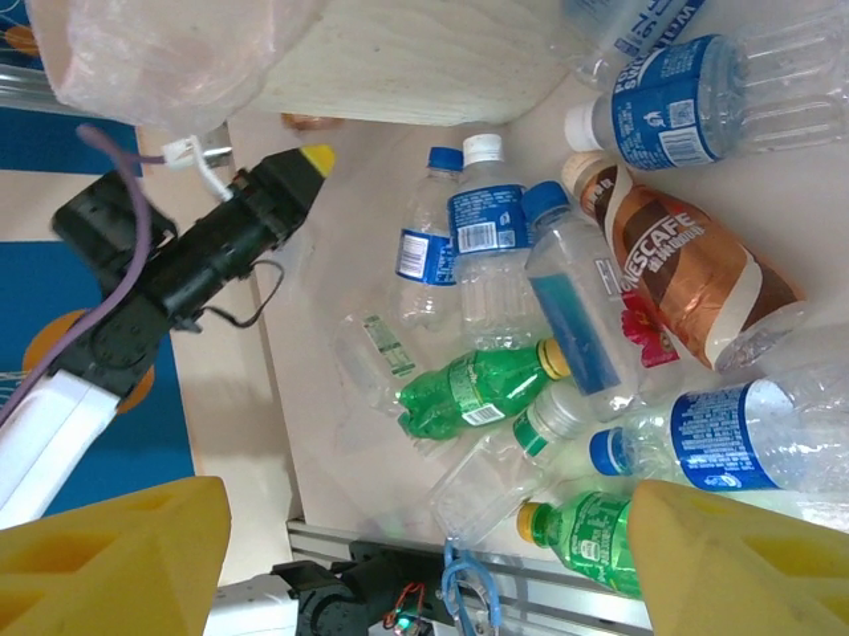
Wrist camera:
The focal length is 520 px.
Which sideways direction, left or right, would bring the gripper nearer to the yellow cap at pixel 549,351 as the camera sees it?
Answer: right
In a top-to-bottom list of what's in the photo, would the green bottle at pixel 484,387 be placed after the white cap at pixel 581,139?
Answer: yes
